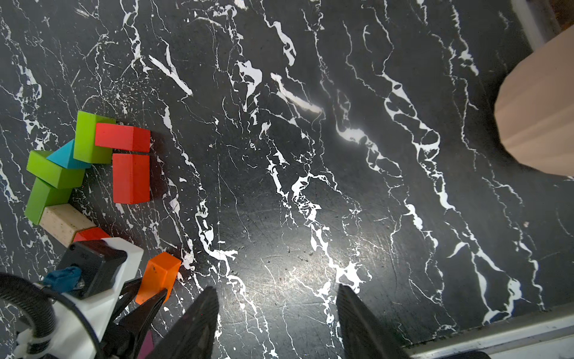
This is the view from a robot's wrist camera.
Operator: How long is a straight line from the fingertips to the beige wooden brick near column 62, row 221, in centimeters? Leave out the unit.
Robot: 35.3
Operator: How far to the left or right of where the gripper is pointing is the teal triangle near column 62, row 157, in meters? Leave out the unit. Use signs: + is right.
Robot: -0.294
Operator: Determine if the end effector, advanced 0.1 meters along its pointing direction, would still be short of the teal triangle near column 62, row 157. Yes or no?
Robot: Yes
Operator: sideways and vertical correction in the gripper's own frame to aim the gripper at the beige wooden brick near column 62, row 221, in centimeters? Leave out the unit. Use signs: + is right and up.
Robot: -30.3, -8.3
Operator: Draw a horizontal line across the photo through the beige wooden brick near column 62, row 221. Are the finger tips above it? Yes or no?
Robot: No
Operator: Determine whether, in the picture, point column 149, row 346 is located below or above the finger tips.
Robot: Below
